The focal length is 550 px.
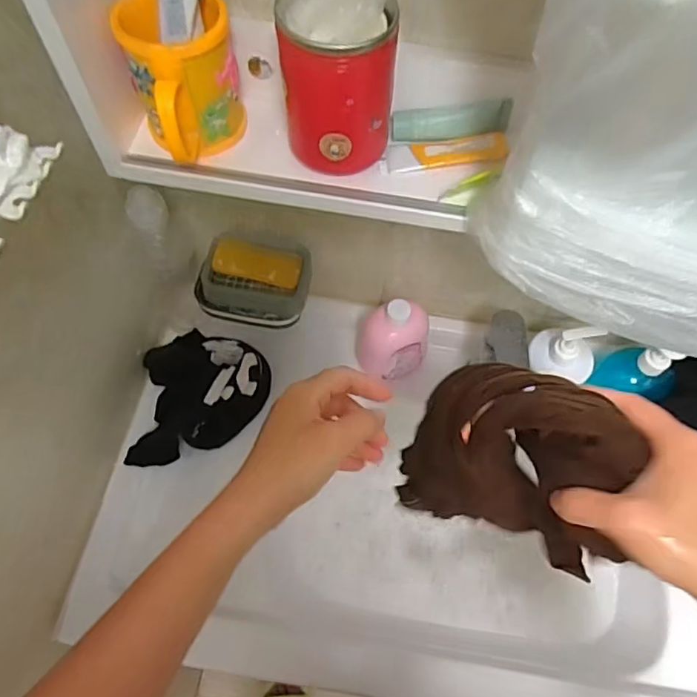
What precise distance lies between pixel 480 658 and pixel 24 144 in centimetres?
70.4

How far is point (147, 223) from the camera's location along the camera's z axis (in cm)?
60.6

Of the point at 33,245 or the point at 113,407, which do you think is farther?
the point at 113,407

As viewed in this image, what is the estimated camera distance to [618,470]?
334 mm

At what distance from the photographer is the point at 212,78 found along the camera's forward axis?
43.9 cm

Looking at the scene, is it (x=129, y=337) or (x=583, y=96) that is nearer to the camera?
(x=583, y=96)

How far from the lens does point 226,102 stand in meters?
0.460

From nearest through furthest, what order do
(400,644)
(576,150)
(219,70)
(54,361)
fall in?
1. (576,150)
2. (219,70)
3. (54,361)
4. (400,644)

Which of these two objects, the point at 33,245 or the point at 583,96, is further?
the point at 33,245

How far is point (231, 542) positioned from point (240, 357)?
1.301 ft

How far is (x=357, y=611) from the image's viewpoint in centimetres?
70.1

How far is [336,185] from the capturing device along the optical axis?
0.478 metres

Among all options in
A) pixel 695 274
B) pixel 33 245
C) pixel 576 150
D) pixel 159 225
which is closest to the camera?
pixel 576 150

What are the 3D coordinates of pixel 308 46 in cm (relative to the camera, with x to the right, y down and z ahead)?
(-2.6, -20.5, 39.3)

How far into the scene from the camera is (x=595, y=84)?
0.299 meters

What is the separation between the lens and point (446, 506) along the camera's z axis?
0.448 meters

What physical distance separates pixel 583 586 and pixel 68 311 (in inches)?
26.53

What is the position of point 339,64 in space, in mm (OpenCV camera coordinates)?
(-5, -200, 405)

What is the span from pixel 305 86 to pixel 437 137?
0.411ft

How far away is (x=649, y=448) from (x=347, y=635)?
512 millimetres

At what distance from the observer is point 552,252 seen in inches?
15.88

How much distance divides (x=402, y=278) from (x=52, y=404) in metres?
0.432

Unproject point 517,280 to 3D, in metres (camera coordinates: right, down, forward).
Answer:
(0.133, -0.053, 0.432)
